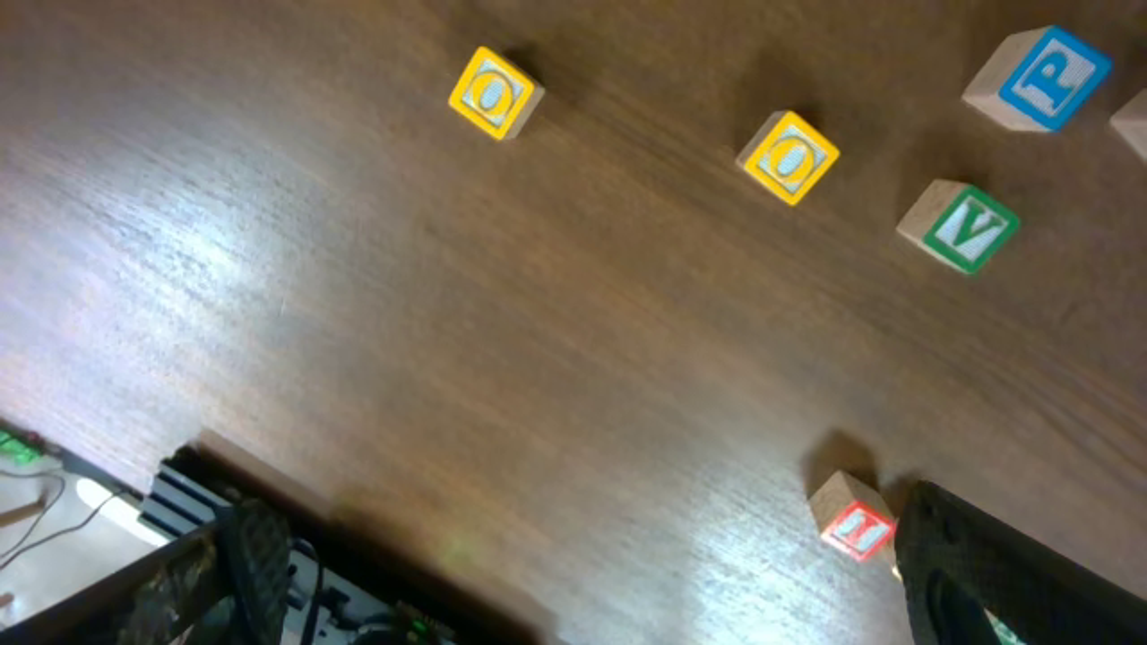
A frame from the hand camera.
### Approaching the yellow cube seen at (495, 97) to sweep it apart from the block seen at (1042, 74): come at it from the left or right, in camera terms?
right

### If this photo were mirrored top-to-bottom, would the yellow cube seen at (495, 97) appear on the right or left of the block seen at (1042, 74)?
left

